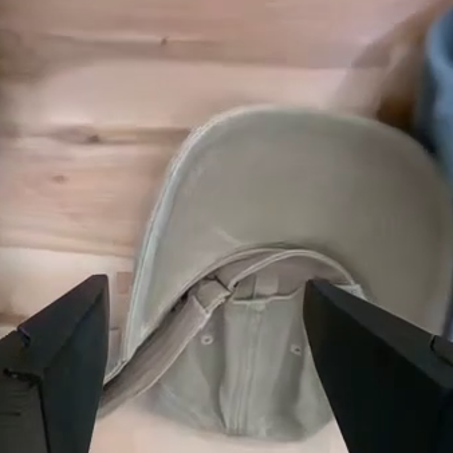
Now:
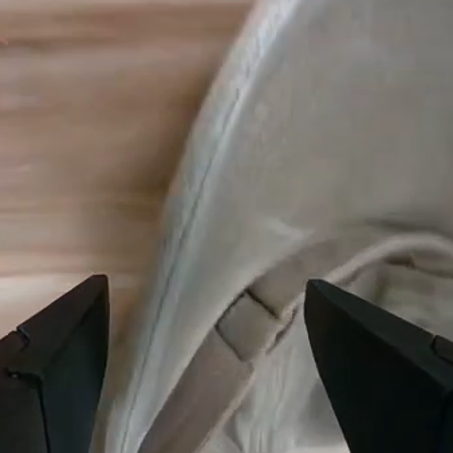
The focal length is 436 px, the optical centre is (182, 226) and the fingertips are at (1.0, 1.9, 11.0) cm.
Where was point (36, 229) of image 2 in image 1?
[108, 228]
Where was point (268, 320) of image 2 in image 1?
[222, 290]
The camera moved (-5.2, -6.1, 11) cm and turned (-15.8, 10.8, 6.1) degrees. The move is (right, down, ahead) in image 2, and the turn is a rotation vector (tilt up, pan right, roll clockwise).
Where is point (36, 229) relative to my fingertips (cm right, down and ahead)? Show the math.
In image 1: (108, 228)
Lens distortion: small
Corrected for the turn = (108, 228) rotated by (15.8, -10.8, -6.1) degrees = (9, 115)
Parallax in y = 115 - 229 = -114 px
Pixels from centre = 115 - 226 = -111 px
Depth = (focal length * move down - pixels from centre * move ahead) / parallax = (436 * (-6.1) - (-111) * 11) / (-114) = (-2659.6 - (-1221)) / (-114) = -1438.6 / (-114) = 12.6 cm
Right of the camera = (x - centre x) * depth / focal length = (36 - 182) * 12.6 / 436 = -4.2 cm
Down from the camera = (y - centre y) * depth / focal length = (229 - 226) * 12.6 / 436 = 0.1 cm
From the fingertips = (right, down, depth) - fingertips = (-4.2, 0.1, 12.6) - (1.0, 1.9, 11.0) = (-5.2, -1.8, 1.6) cm
Would closing now pinch that exact spot? no
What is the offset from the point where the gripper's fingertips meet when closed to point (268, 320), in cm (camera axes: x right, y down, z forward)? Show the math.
In image 1: (222, 290)
Lens distortion: small
Corrected for the turn = (222, 290) rotated by (15.8, -10.8, -6.1) degrees = (139, 169)
Parallax in y = 169 - 320 = -151 px
Pixels from centre = 169 - 226 = -57 px
Depth = (focal length * move down - pixels from centre * move ahead) / parallax = (436 * (-6.1) - (-57) * 11) / (-151) = (-2659.6 - (-627)) / (-151) = -2032.6 / (-151) = 13.5 cm
Right of the camera = (x - centre x) * depth / focal length = (268 - 182) * 13.5 / 436 = 2.7 cm
Down from the camera = (y - centre y) * depth / focal length = (320 - 226) * 13.5 / 436 = 2.9 cm
From the fingertips = (right, down, depth) - fingertips = (2.7, 2.9, 13.5) - (1.0, 1.9, 11.0) = (1.7, 1.0, 2.5) cm
Would closing now pinch that exact spot? no
